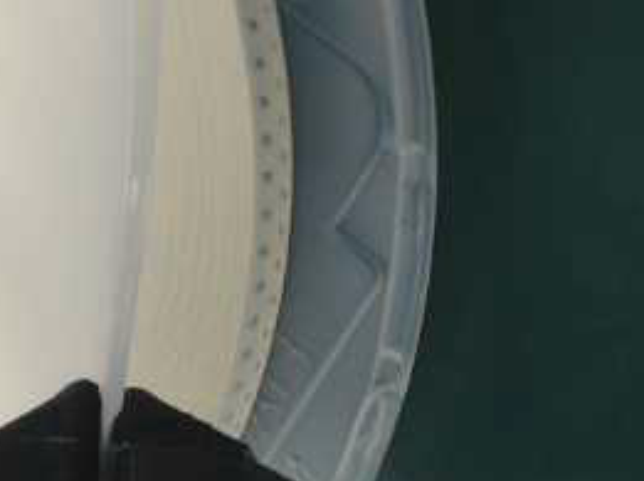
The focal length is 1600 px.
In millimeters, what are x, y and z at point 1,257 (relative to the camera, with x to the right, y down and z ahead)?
(-38, 2, 188)

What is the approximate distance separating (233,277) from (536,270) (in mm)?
34

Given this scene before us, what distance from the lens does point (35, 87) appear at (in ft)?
0.594

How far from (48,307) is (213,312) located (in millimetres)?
24

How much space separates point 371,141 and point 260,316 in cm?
2.2

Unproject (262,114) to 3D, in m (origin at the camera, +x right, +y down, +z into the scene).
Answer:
(-0.006, -0.013, 0.167)

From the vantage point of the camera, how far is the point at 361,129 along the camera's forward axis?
6.52 inches

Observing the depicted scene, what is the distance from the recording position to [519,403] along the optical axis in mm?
182

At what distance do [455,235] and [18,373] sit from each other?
53 mm

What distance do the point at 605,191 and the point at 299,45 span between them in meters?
0.036

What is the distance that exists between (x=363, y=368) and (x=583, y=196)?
0.030 m

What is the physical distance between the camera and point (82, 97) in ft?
0.581

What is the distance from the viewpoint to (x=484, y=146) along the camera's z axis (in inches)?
7.10

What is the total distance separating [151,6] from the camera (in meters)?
0.170

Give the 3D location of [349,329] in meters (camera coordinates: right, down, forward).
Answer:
(0.003, 0.009, 0.169)

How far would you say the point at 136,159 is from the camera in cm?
17.4

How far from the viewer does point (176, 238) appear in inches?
6.76

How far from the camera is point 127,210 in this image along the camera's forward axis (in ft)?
0.574
